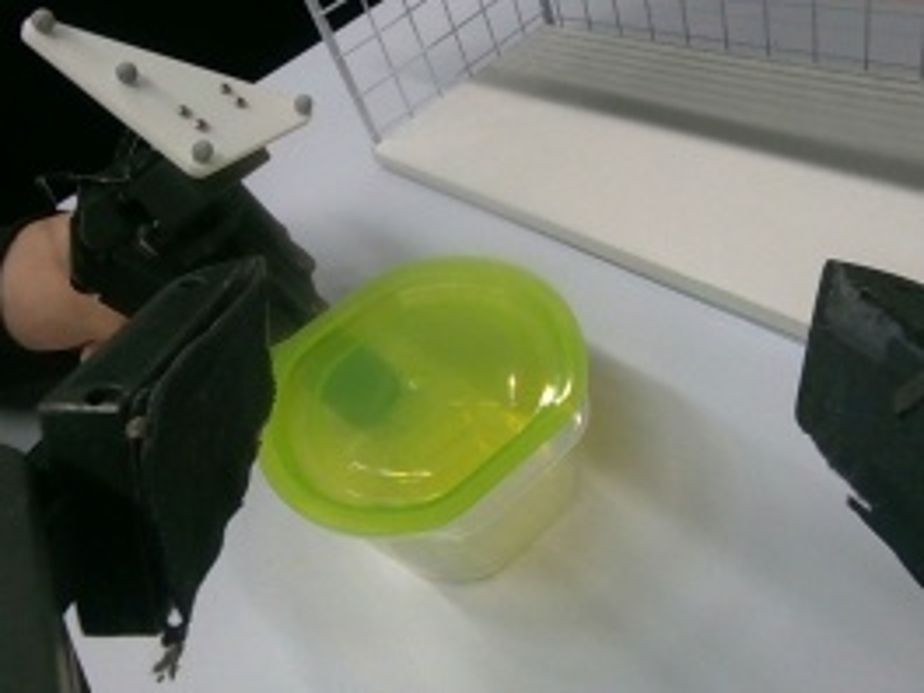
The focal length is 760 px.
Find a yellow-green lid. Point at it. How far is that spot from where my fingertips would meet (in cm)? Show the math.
Where the fingertips would meet: at (520, 316), depth ≈ 11.2 cm
Yellow-green lid: at (432, 372), depth ≈ 24.7 cm
Forward = object depth - fingertip depth = 24.7 - 11.2 = 13.5 cm
Right of the fingertips ≈ -1.8 cm
Down from the fingertips ≈ 2.6 cm
Straight-line distance = √(forward² + right² + down²) = √(13.5² + (-1.8)² + 2.6²) = 13.9 cm
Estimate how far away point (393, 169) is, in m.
0.441
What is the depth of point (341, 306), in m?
0.263
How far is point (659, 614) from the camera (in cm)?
21.8
